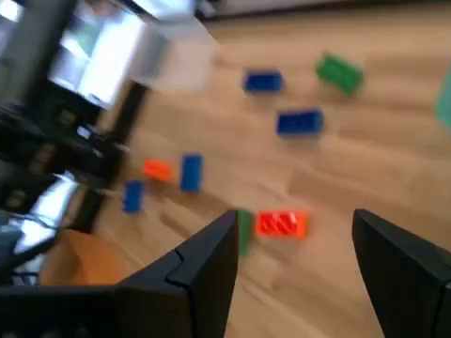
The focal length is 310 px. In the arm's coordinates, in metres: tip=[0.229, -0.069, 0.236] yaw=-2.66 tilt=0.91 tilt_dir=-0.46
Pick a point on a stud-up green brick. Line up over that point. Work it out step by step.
Stud-up green brick: at (338, 73)
Going straight down, the gripper lands at: (434, 255)
Error right in the picture ≈ -0.074 m
Error up in the picture ≈ 0.235 m
Picture right, in the arm's axes = (cos(yaw), sin(yaw)) = (cos(-2.66), sin(-2.66)) = (-0.886, -0.463)
Picture up, in the arm's axes = (-sin(yaw), cos(yaw)) = (0.463, -0.886)
Move = error right × picture right + error up × picture up = -0.074 × (-0.886, -0.463) + 0.235 × (0.463, -0.886) = (0.174, -0.174) m
Target = tip + move = (0.229, -0.069) + (0.174, -0.174) = (0.403, -0.243) m
Length of the move = √(0.174² + (-0.174)²) = 0.246 m
Lined up to begin with (within 0.02 m)? 0.246 ≥ 0.02, so no
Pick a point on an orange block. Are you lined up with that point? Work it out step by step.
Orange block: at (278, 223)
Going straight down, the gripper lands at: (434, 255)
Error right in the picture ≈ -0.173 m
Error up in the picture ≈ 0.045 m
Picture right, in the arm's axes = (cos(yaw), sin(yaw)) = (cos(-2.66), sin(-2.66)) = (-0.886, -0.463)
Picture up, in the arm's axes = (-sin(yaw), cos(yaw)) = (0.463, -0.886)
Move = error right × picture right + error up × picture up = -0.173 × (-0.886, -0.463) + 0.045 × (0.463, -0.886) = (0.174, 0.040) m
Target = tip + move = (0.229, -0.069) + (0.174, 0.040) = (0.403, -0.029) m
Length of the move = √(0.174² + 0.040²) = 0.179 m
Lined up (within 0.02 m)? 0.179 ≥ 0.02, so no
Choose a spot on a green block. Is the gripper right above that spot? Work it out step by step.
Green block: at (244, 216)
Going straight down, the gripper lands at: (434, 255)
Error right in the picture ≈ -0.238 m
Error up in the picture ≈ 0.063 m
Picture right, in the arm's axes = (cos(yaw), sin(yaw)) = (cos(-2.66), sin(-2.66)) = (-0.886, -0.463)
Picture up, in the arm's axes = (-sin(yaw), cos(yaw)) = (0.463, -0.886)
Move = error right × picture right + error up × picture up = -0.238 × (-0.886, -0.463) + 0.063 × (0.463, -0.886) = (0.240, 0.054) m
Target = tip + move = (0.229, -0.069) + (0.240, 0.054) = (0.469, -0.015) m
Length of the move = √(0.240² + 0.054²) = 0.246 m
Lined up (within 0.02 m)? 0.246 ≥ 0.02, so no
